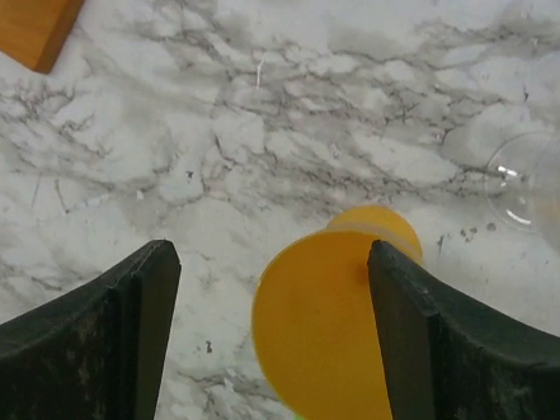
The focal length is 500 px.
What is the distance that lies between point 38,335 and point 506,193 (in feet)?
1.061

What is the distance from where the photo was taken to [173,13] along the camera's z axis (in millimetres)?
380

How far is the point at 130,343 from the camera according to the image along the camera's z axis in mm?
106

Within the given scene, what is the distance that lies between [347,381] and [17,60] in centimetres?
35.7

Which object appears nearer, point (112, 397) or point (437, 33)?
point (112, 397)

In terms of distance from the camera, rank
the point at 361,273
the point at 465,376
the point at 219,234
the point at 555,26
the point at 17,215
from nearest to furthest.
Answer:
the point at 465,376 < the point at 361,273 < the point at 555,26 < the point at 219,234 < the point at 17,215

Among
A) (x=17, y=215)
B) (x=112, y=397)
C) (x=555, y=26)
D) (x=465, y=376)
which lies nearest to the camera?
(x=465, y=376)

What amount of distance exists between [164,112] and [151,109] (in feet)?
0.037

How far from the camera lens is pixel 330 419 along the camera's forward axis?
0.210m

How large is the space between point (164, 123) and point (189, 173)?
0.044 metres

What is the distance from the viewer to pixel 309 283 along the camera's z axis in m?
0.206

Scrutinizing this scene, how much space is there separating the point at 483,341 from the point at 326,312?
13.7cm

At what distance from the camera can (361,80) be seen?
1.157 feet

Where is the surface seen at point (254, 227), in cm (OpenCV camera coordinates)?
(-1.9, 1.3, 38.1)

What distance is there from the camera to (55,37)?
0.390m

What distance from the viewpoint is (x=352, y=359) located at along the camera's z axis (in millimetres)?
207

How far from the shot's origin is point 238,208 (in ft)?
1.256

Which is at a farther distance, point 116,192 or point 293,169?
point 116,192

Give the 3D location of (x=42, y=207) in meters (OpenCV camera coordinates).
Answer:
(-0.201, -0.002, 0.423)

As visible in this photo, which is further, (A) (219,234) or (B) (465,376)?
(A) (219,234)

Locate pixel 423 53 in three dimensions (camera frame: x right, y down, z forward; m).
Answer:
(0.100, -0.109, 0.341)

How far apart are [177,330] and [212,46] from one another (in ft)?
0.739

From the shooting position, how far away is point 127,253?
0.408 meters
